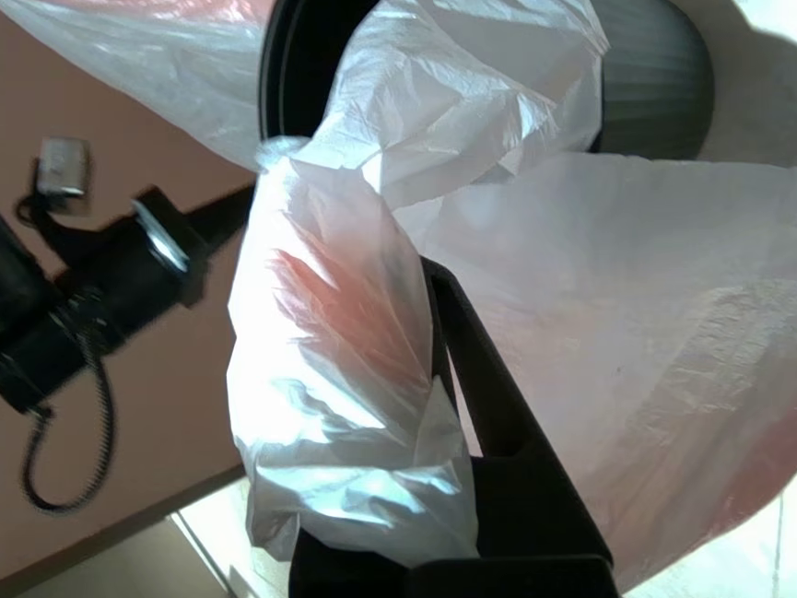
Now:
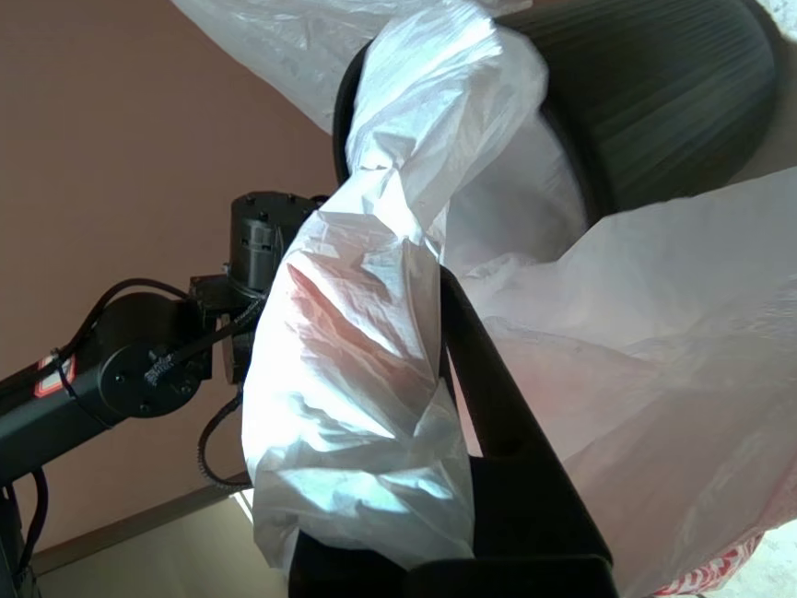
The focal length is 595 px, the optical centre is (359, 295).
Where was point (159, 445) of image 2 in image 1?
[59, 482]
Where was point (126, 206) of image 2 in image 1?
hidden
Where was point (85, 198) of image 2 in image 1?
out of view
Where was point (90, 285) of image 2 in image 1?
out of view
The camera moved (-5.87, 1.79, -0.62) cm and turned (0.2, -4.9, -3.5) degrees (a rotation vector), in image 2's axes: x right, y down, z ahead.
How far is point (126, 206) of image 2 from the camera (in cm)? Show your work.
Same point in image 1: hidden, so can't triangulate
Depth by eye: about 64.4 cm
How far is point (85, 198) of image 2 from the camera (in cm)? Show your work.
Same point in image 1: out of view, so can't triangulate
Depth by eye: about 61.7 cm
